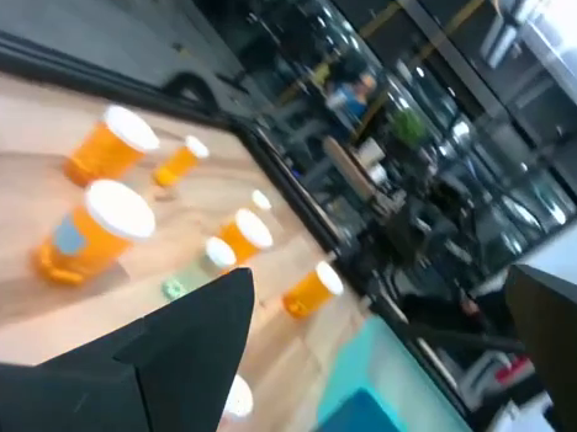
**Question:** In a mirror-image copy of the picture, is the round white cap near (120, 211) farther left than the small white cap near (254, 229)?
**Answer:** no

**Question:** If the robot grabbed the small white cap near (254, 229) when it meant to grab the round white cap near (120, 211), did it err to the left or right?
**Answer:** right

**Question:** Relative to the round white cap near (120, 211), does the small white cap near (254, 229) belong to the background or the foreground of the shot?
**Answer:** the background

